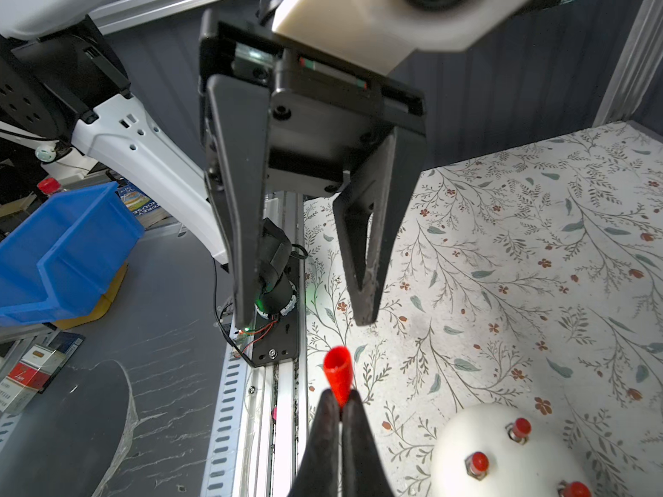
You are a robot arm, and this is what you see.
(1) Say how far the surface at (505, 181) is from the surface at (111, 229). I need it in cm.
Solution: roughly 77.3 cm
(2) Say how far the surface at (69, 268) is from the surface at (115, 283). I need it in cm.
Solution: roughly 12.6 cm
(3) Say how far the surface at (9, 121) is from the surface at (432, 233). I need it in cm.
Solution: roughly 54.8 cm
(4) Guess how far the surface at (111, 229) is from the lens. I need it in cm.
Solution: Around 57.3 cm.
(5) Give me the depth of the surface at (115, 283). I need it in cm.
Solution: Depth: 61.4 cm.
